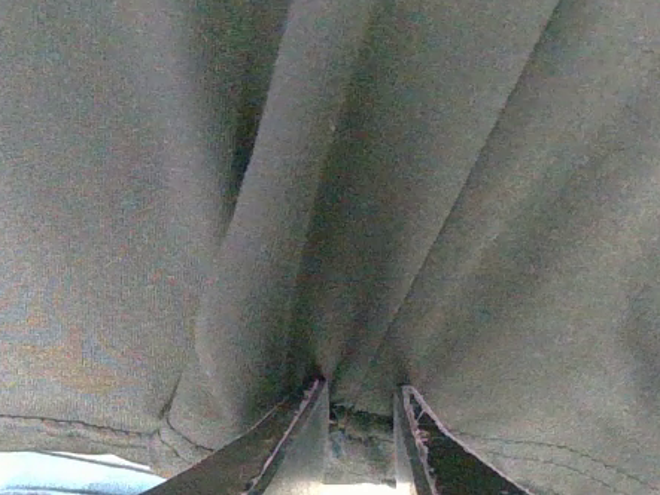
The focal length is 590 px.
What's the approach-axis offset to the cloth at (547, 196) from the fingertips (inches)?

0.6 inches

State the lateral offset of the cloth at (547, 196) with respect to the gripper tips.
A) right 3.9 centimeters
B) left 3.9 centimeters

A

